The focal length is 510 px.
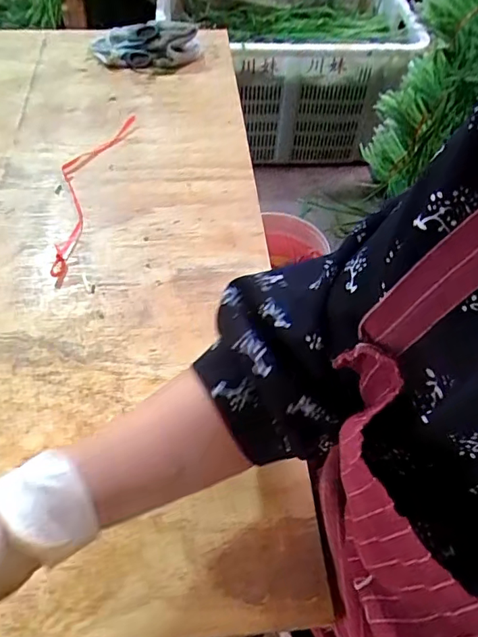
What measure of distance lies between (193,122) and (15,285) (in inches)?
14.65

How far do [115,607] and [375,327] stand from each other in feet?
0.864

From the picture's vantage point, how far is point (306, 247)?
117.3cm

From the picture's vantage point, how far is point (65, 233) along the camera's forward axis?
1.903ft

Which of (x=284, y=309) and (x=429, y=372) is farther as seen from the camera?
(x=284, y=309)

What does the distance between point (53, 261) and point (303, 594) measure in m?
0.390

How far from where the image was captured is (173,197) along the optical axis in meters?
0.629

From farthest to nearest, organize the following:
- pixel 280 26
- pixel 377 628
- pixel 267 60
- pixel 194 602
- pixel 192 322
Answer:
pixel 280 26
pixel 267 60
pixel 192 322
pixel 194 602
pixel 377 628

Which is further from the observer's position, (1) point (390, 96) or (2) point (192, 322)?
(1) point (390, 96)

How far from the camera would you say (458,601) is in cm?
19.8

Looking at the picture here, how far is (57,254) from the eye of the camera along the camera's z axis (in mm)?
536

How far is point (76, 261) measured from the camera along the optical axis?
21.38 inches

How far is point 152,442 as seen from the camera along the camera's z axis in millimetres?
298

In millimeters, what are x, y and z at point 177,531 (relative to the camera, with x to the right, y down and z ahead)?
(-45, 157, 375)

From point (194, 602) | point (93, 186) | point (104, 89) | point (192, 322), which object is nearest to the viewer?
point (194, 602)

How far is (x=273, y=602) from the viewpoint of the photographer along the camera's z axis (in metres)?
0.351

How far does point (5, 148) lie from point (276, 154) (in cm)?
108.3

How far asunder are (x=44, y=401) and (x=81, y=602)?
0.164 m

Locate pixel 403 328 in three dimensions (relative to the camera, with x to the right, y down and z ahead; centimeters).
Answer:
(7.6, 0.5, 23.4)

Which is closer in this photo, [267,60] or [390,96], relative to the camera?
[390,96]

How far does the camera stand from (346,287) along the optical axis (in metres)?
0.284

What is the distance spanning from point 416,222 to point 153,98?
0.676 metres

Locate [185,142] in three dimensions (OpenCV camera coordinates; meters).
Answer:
(-0.075, -0.244, 0.708)
